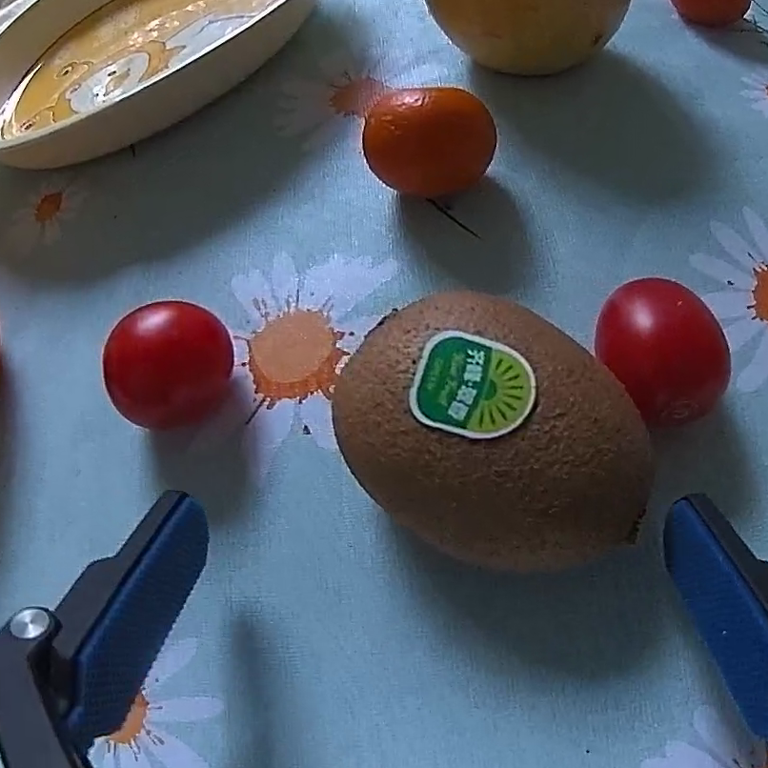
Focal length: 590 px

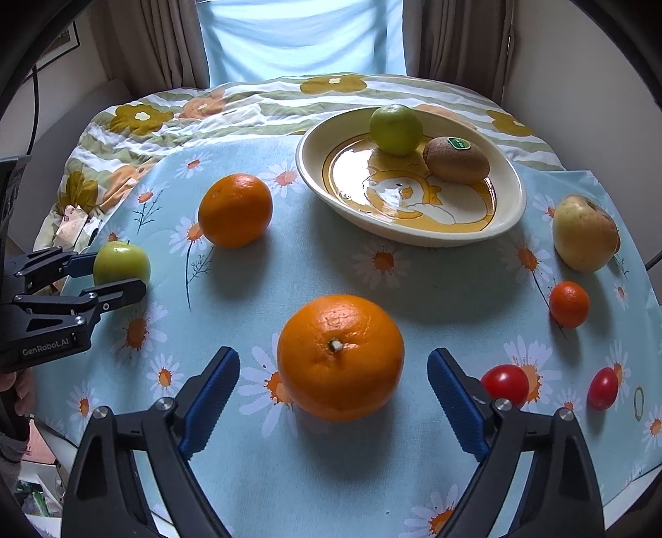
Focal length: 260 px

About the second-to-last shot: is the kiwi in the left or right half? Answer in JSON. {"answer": "right"}
